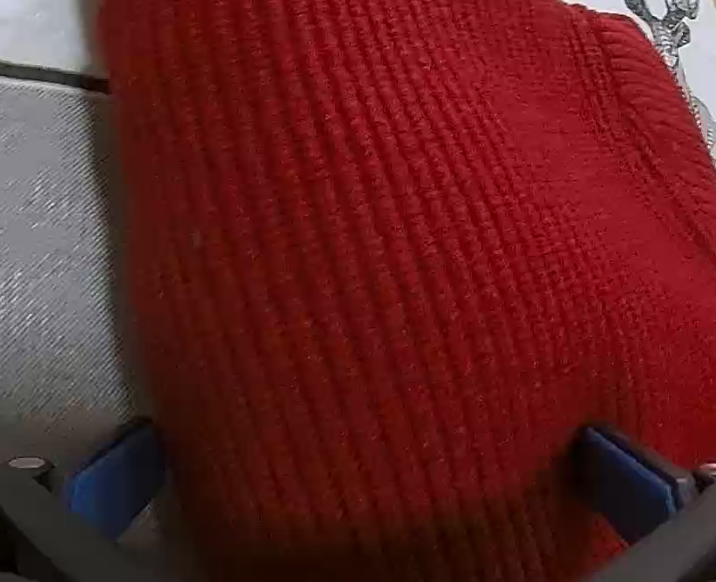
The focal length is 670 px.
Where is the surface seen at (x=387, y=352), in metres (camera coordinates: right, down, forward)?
(0.006, 0.012, 0.129)

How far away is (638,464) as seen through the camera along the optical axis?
111mm

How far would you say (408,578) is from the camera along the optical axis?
0.126 m

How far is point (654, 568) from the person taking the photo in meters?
0.069

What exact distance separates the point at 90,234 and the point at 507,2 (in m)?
0.132

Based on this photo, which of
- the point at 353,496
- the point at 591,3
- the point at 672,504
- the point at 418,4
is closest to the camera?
the point at 672,504

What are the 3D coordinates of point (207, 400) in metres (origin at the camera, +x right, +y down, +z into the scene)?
(-0.030, 0.022, 0.131)

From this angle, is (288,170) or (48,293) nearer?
(288,170)

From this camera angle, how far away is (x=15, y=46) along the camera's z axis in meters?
0.162

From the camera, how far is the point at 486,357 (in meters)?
0.131

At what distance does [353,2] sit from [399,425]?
0.318 feet

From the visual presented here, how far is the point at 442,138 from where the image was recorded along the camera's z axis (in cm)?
14.3

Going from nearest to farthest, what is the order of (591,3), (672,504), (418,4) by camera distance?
(672,504)
(418,4)
(591,3)

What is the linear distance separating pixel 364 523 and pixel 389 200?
2.56 inches

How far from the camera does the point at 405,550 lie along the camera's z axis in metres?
0.125

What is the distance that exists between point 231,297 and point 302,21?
0.209 feet

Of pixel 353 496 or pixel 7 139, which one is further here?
pixel 7 139

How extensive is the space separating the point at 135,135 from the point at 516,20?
0.108 meters

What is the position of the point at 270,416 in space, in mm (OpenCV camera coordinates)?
(-17, 25, 128)

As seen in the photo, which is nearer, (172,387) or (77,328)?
(172,387)

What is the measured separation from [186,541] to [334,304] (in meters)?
0.077

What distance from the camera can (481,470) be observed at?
126 millimetres

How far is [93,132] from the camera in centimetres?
17.3
